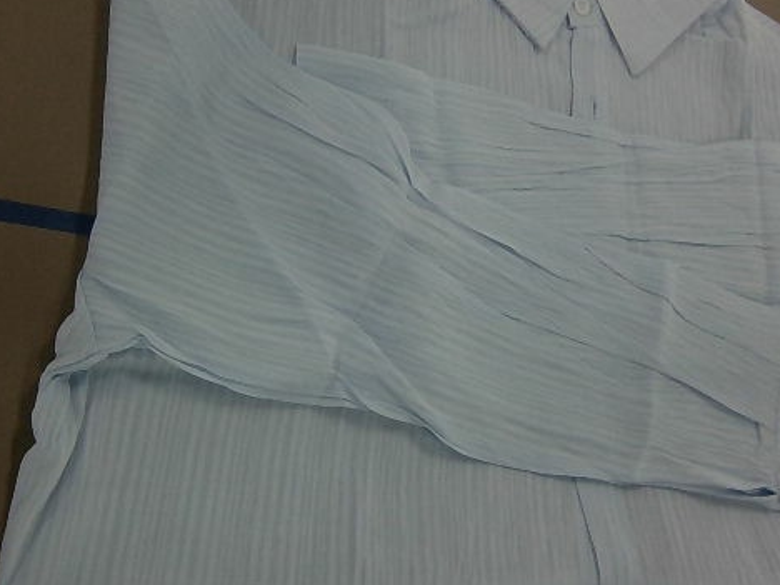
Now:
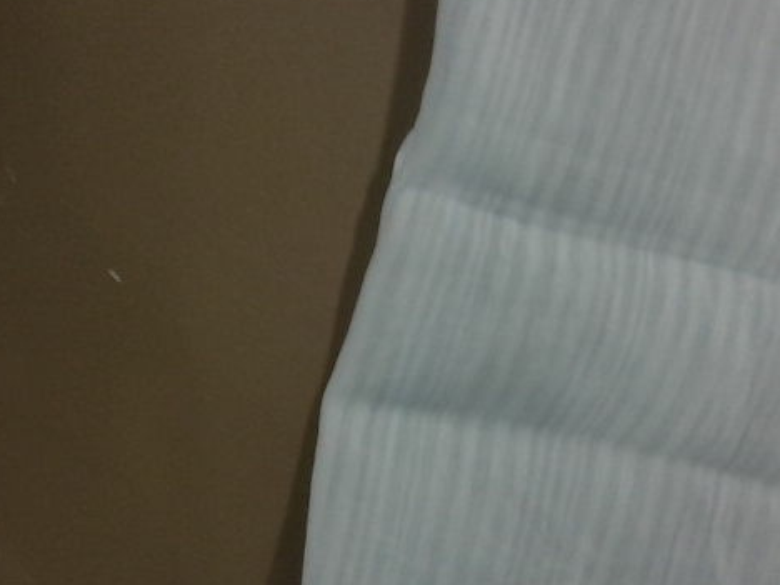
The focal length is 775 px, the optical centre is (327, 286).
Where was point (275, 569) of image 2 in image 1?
out of view
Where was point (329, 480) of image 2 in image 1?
out of view
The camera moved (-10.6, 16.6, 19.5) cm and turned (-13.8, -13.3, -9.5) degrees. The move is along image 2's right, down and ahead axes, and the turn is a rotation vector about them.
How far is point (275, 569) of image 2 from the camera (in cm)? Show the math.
Match in image 1: out of view, so can't triangulate
Estimated depth ≈ 15.2 cm
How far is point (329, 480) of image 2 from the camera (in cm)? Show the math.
Match in image 1: out of view, so can't triangulate
Estimated depth ≈ 15.0 cm
